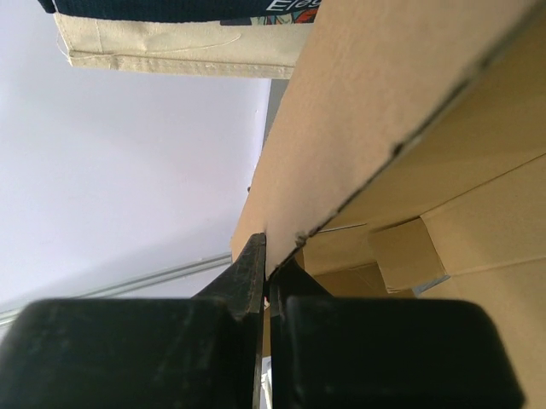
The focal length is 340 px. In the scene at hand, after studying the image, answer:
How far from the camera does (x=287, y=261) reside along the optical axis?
0.106m

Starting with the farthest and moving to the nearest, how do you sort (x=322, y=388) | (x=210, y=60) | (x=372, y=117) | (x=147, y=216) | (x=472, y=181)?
(x=147, y=216) → (x=210, y=60) → (x=472, y=181) → (x=372, y=117) → (x=322, y=388)

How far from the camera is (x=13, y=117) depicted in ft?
1.616

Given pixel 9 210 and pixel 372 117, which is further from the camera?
pixel 9 210

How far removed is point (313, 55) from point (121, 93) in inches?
19.94

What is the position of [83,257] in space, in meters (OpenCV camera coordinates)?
(-0.470, 0.132, 0.815)

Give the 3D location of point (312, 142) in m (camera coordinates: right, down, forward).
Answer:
(0.011, -0.018, 0.098)

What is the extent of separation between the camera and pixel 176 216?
82.1cm

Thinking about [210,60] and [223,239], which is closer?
[210,60]

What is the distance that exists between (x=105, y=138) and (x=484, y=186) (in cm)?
57.0

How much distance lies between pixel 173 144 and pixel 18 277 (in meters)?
0.522

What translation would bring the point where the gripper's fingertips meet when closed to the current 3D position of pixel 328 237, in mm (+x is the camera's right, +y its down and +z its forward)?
(51, 12, 149)

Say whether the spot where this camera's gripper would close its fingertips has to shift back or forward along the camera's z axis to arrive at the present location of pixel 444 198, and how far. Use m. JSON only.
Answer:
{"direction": "forward", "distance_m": 0.115}

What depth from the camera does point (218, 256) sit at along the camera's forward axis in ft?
3.430

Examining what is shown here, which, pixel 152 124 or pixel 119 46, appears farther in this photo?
pixel 152 124

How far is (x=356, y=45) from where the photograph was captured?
0.077 m

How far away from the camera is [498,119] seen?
16.6 cm

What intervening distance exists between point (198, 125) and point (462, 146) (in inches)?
20.49

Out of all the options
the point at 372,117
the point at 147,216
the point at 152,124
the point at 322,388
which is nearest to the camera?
the point at 322,388

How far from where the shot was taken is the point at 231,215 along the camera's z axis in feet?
2.966

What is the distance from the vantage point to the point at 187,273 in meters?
1.008

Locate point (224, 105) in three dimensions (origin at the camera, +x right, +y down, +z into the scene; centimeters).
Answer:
(-9.1, -18.2, 61.5)

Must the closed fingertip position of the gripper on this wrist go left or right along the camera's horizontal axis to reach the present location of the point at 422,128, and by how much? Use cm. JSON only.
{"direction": "right", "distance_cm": 2.6}

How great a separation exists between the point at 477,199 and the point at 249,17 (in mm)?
217

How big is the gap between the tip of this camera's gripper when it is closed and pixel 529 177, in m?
0.183

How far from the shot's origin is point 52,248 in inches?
29.48

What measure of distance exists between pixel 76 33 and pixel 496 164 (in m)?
0.287
